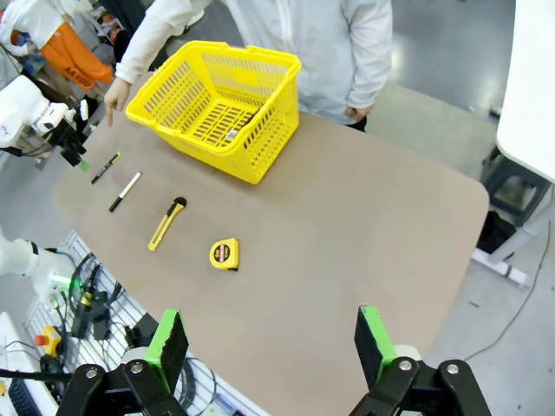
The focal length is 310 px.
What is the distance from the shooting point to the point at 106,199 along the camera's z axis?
0.816 meters

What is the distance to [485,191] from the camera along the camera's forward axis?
55.2cm

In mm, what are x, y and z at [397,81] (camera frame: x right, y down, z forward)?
(794, -885, 1860)

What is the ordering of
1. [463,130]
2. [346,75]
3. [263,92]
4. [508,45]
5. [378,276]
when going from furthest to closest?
[508,45] → [463,130] → [346,75] → [263,92] → [378,276]

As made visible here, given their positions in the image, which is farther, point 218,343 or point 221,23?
point 221,23

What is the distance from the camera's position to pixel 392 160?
24.91 inches

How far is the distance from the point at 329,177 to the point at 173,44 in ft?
9.417

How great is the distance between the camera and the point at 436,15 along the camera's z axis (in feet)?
6.749

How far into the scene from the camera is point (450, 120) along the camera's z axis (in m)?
1.658

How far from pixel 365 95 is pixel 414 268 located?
49.0 centimetres

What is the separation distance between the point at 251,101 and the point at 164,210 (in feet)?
1.143

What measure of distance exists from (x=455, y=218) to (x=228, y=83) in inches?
24.46

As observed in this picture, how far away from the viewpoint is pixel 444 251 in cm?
53.2

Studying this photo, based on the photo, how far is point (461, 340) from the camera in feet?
3.889

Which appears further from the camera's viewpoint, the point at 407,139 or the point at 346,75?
the point at 407,139

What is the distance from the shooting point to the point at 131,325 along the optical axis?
2.606 ft

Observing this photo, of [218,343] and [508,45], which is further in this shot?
[508,45]

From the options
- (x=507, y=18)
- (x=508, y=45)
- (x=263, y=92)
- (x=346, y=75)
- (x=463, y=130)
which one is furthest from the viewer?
(x=507, y=18)

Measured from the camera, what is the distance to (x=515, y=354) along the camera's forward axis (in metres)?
1.067

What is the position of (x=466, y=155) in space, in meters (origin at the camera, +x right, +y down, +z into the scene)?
(1.073, -0.335, 1.546)

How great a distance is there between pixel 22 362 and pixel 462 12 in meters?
3.639

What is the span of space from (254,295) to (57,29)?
240.7cm

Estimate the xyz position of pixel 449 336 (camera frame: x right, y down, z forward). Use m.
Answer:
(0.780, 0.554, 1.210)
